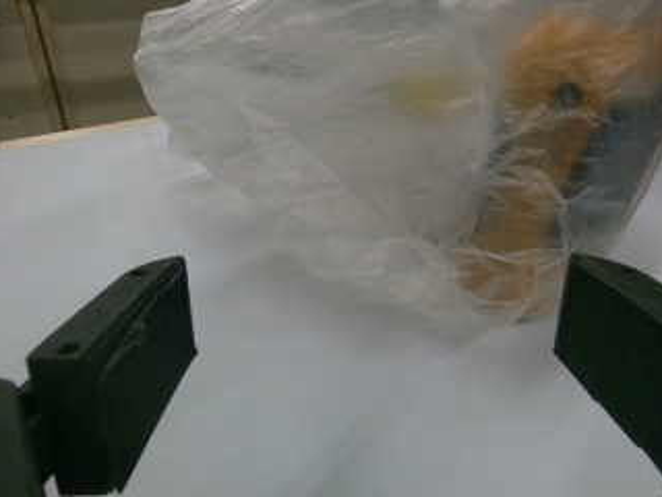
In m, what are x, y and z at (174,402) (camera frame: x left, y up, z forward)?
(0.063, -0.062, 0.180)

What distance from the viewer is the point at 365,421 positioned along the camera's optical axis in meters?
0.179

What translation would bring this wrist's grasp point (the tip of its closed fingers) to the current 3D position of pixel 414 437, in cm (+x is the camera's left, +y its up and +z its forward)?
(-2.3, -6.8, 6.3)

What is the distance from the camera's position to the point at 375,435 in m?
0.175

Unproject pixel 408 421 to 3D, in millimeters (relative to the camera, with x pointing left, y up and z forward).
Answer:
(-31, -70, 181)

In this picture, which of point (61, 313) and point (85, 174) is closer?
point (61, 313)

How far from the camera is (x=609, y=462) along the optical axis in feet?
0.566

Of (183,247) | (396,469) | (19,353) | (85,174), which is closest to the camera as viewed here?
(396,469)

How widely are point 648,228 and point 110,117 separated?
159.1cm

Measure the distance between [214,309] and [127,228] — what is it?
9.3 centimetres

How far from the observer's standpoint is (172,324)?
82 millimetres

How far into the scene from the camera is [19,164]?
0.329 metres

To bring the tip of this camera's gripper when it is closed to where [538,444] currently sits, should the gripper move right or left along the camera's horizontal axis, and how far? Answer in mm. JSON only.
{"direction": "right", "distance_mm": 72}

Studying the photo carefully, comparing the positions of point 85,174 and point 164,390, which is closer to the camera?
point 164,390

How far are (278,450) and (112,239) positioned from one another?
167 millimetres

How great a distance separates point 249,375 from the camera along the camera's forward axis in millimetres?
193

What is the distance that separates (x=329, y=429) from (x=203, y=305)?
0.301 ft

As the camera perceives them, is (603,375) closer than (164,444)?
Yes

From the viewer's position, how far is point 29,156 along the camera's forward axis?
0.342 metres

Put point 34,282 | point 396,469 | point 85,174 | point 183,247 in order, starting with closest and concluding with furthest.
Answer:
1. point 396,469
2. point 34,282
3. point 183,247
4. point 85,174

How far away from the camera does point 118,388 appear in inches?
2.59

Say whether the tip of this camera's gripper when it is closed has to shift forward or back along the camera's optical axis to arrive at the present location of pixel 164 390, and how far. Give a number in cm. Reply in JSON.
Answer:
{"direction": "back", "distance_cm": 3.4}

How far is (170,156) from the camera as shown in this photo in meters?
0.360

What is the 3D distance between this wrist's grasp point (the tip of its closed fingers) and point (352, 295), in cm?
13.0

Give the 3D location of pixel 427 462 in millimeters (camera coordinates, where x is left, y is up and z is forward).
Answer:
(-36, -80, 167)

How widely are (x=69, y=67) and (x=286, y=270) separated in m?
1.444

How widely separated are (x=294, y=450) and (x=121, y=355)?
0.118 meters
